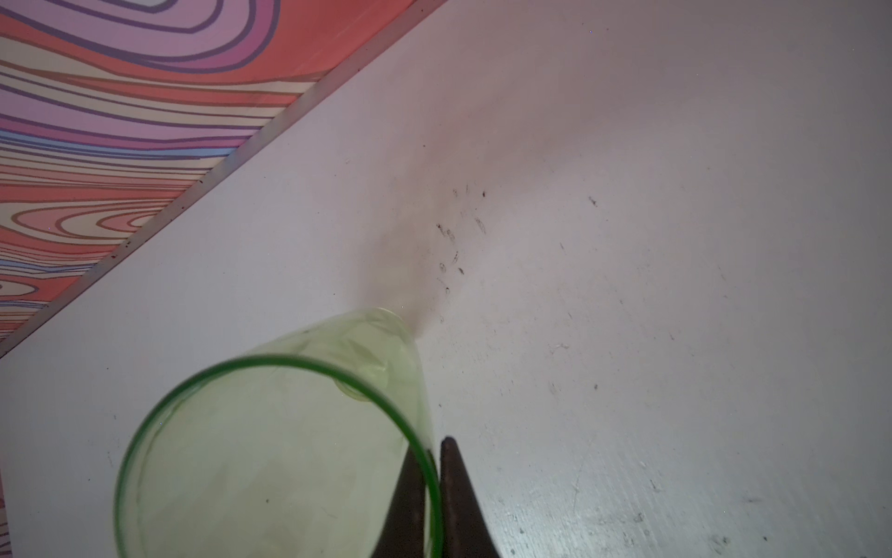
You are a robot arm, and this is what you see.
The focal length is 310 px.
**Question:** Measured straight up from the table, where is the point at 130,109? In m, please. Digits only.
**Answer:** 0.072

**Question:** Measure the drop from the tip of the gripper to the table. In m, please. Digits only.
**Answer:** 0.140

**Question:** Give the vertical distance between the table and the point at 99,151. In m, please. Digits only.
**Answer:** 0.068

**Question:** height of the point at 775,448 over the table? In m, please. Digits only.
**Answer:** 0.000

